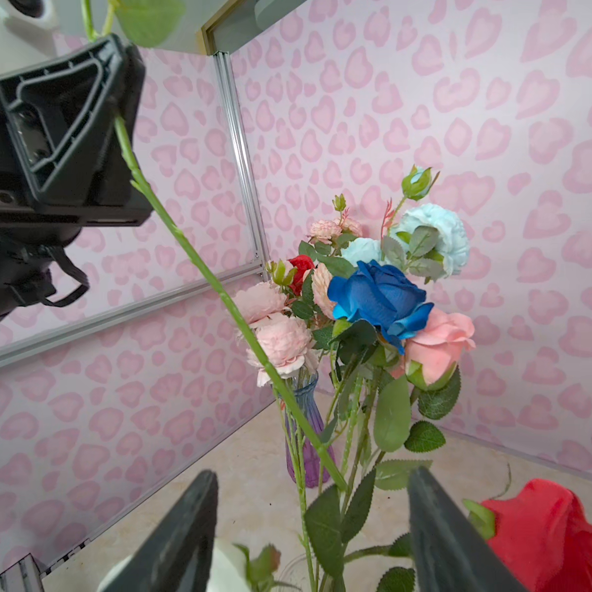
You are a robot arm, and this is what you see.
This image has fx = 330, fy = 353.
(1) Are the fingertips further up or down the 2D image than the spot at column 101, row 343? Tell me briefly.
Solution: In the 2D image, the fingertips appear further down.
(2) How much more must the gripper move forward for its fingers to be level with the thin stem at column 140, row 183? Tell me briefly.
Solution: 0.120m more.
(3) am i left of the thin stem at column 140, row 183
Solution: No
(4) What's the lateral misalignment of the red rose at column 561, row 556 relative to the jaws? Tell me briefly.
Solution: Close to 0.104m right.
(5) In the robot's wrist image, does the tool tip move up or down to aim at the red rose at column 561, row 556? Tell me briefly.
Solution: Down, in the image.
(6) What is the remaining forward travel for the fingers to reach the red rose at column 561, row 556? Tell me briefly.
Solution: Still 0.014m.
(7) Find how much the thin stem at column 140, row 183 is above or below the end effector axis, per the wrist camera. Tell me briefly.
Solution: Should be 0.059m up.
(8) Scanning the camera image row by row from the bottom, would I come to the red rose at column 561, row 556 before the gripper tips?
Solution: Yes.
